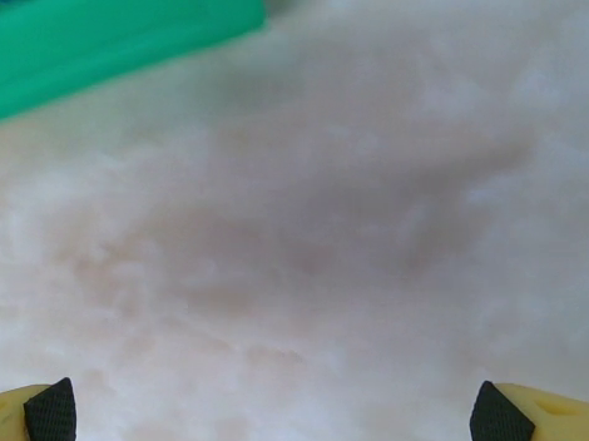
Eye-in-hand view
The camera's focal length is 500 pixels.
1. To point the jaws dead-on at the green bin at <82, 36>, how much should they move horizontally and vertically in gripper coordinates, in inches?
2.1 inches left / 2.3 inches up
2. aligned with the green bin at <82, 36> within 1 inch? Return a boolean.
False
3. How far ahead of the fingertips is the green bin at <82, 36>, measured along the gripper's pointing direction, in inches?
3.2 inches
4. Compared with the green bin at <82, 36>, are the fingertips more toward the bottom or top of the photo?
Bottom
